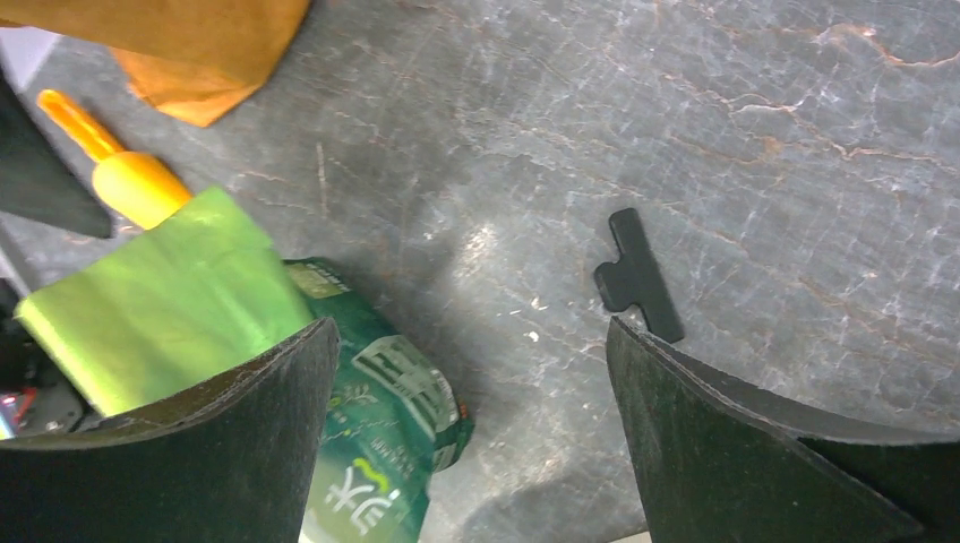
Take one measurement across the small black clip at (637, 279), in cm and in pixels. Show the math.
True size ~ 4.5 cm
Edge pixels: (600, 295), (659, 271)
Apparent size = sqrt((659 - 600)**2 + (295 - 271)**2) = 64 px
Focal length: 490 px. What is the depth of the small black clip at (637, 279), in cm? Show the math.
Distance from the camera = focal length * true size / apparent size = 490 * 4.5 / 64 = 34.5 cm
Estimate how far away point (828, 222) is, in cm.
32.5
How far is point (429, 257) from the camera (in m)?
0.404
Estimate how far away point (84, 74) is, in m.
0.527
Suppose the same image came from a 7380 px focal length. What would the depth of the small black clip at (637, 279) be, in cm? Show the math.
Distance from the camera = focal length * true size / apparent size = 7380 * 4.5 / 64 = 518.9 cm
